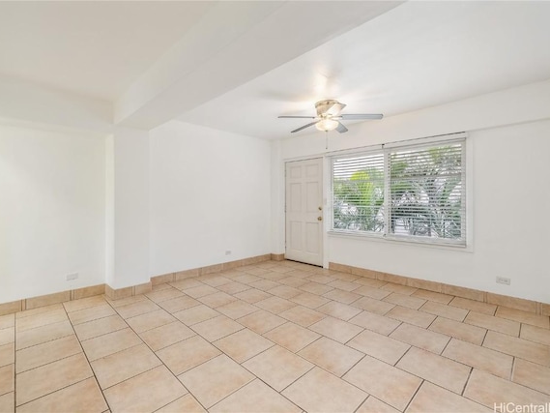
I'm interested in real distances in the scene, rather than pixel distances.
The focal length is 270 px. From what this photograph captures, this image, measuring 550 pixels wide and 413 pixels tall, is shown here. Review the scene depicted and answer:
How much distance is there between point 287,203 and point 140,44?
13.4 feet

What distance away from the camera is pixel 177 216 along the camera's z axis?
4.32m

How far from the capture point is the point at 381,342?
8.27ft

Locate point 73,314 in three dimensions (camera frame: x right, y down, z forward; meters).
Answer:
(-2.28, 1.23, 3.00)

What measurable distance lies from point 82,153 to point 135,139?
70 centimetres

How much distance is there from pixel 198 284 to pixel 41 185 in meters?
2.40

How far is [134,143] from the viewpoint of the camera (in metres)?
3.64

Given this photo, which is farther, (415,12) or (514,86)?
(514,86)

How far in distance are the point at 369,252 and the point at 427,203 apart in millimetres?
1174

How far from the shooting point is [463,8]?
1.89 metres

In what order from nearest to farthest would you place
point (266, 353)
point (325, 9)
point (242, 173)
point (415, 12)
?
1. point (325, 9)
2. point (415, 12)
3. point (266, 353)
4. point (242, 173)

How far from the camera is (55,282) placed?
3332mm

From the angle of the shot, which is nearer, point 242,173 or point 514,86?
point 514,86

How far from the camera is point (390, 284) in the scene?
423 centimetres

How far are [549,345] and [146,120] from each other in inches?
184

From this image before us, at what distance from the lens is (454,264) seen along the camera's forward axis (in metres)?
3.79

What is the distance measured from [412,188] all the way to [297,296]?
2343 millimetres

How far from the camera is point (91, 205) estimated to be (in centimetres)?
360

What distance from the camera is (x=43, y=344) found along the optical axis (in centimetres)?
237

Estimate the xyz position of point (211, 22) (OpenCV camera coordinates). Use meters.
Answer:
(-0.44, -1.27, 1.86)

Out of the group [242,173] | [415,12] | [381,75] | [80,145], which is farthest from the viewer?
[242,173]

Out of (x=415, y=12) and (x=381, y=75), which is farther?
(x=381, y=75)

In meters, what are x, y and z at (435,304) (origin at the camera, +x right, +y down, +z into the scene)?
(1.98, 1.21, 3.47)
